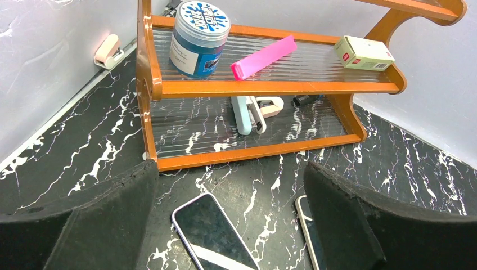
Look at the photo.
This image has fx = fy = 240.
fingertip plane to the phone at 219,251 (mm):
20
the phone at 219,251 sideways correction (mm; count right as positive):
-20
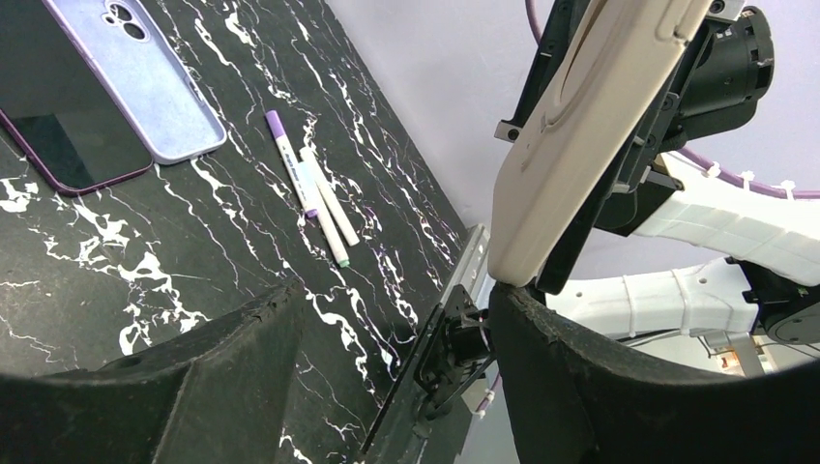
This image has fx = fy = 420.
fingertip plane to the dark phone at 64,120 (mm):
160
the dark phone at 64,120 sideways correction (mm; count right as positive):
-229
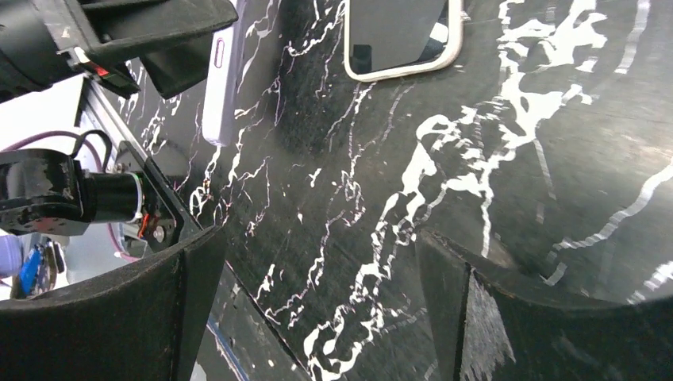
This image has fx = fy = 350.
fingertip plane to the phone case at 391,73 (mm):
110
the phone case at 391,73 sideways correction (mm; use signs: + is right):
+43
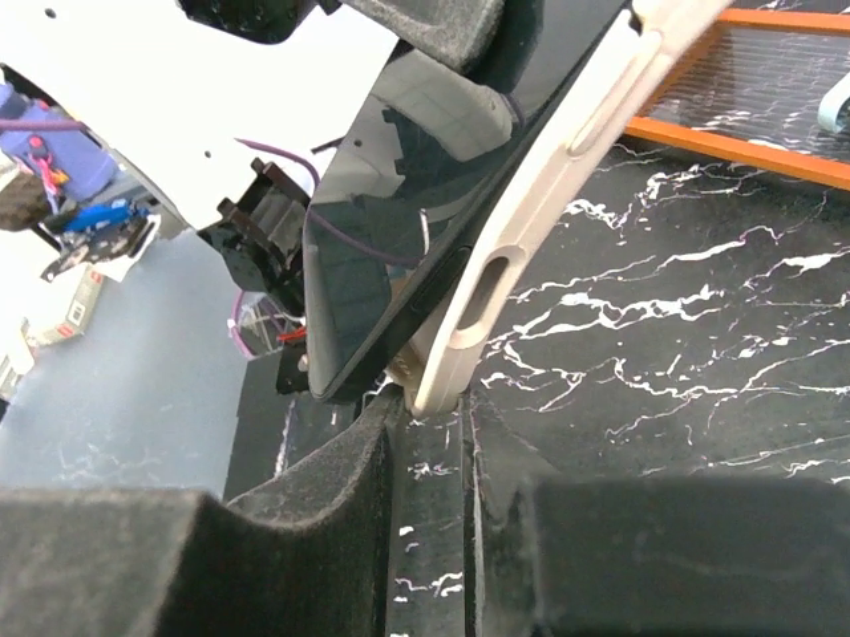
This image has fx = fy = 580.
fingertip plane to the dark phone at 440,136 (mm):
12
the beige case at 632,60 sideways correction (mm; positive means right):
+29
